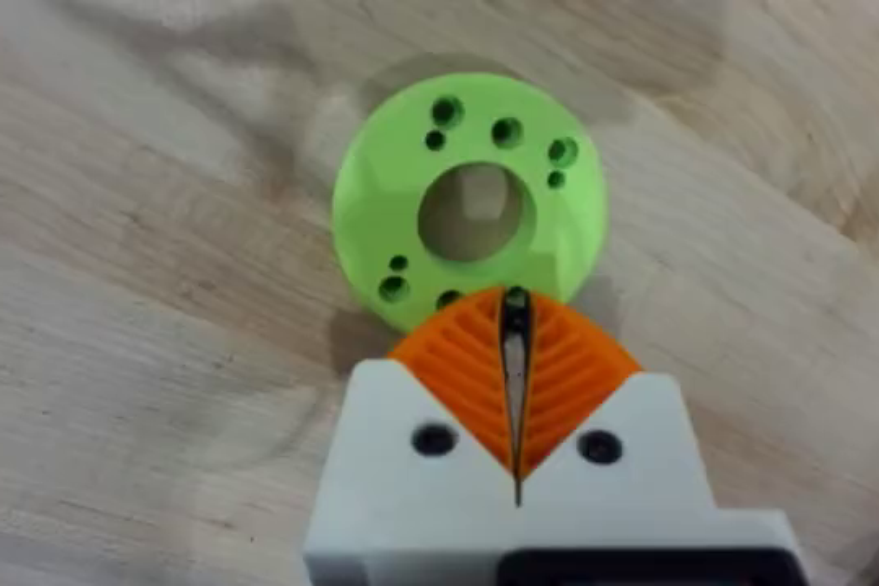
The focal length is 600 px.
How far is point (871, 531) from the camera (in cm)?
31.3
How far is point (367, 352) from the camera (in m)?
0.218
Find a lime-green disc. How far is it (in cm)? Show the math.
Pixel: (464, 121)
Edge pixels: (332, 220), (601, 171)
Apparent span = √((601 − 332)² + (220 − 171)²) = 273 px
True span ≈ 9.1 cm
Distance = focal length × true span / apparent span = 600 × 9.1 / 273 = 20.0 cm
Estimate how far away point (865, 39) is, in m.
0.225
